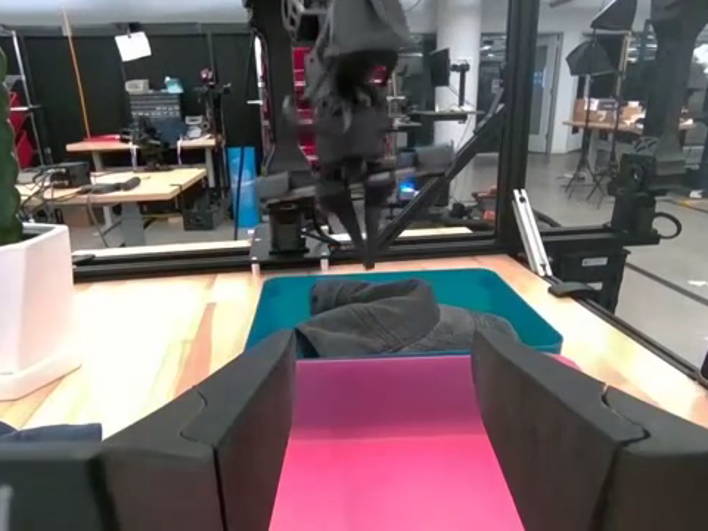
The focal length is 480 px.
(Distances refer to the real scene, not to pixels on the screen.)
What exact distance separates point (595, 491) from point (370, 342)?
0.306 metres

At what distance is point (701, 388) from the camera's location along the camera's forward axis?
1.432 feet

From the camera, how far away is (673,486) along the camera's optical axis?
0.051 metres

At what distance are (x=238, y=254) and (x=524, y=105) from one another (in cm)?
53.1

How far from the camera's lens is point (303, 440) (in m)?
0.367

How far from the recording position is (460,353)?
36.8 centimetres

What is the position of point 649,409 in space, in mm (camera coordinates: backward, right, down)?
(-67, 42, 20)

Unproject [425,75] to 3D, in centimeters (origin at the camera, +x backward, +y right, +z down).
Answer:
(-370.9, 55.1, -146.3)

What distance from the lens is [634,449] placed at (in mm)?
57

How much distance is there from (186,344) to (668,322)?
2696 mm

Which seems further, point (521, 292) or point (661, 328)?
point (661, 328)

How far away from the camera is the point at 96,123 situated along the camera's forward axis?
4.245m

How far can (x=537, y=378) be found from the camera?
0.255ft

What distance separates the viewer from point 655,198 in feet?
2.826

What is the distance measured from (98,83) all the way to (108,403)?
4.620 m

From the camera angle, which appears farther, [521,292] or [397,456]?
[521,292]

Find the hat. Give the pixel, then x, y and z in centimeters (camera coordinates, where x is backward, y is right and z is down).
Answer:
[376,313], at (-37.3, 1.8, 3.8)

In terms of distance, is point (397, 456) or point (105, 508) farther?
point (397, 456)
